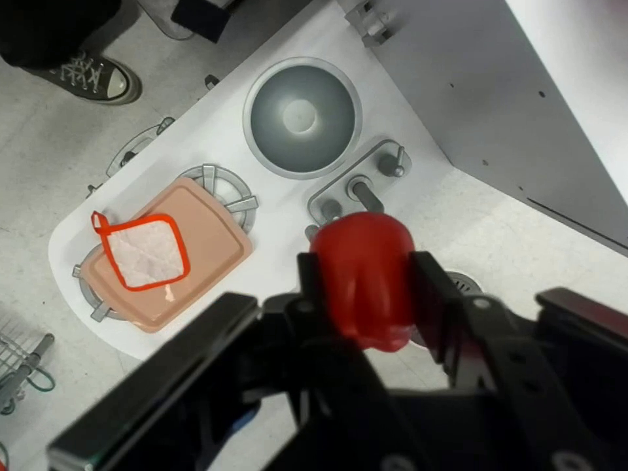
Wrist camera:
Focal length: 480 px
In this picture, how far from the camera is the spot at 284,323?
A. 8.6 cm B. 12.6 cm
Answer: B. 12.6 cm
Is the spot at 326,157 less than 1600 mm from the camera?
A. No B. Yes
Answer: B. Yes
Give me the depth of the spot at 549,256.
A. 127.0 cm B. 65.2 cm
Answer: A. 127.0 cm
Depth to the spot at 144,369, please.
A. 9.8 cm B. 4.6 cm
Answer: A. 9.8 cm
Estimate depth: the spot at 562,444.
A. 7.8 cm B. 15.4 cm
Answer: A. 7.8 cm
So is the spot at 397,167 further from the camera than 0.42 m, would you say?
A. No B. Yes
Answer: B. Yes
